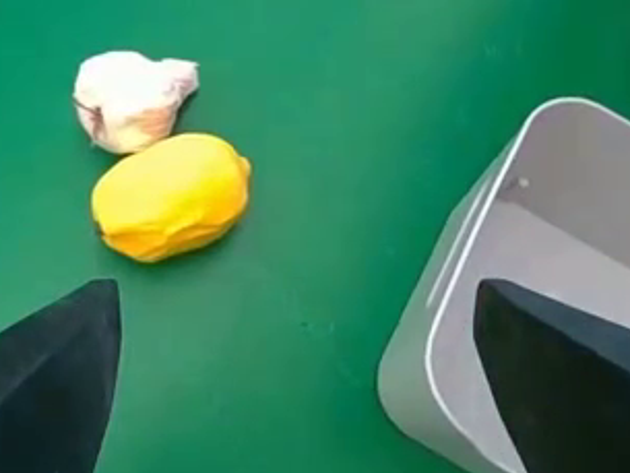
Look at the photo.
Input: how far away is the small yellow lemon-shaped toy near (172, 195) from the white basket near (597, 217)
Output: approximately 7.7 inches
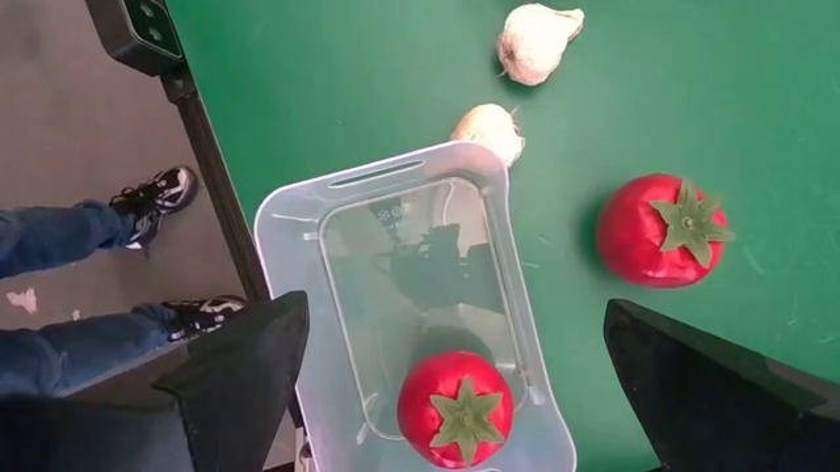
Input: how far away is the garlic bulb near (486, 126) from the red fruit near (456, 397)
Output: approximately 6.4 inches
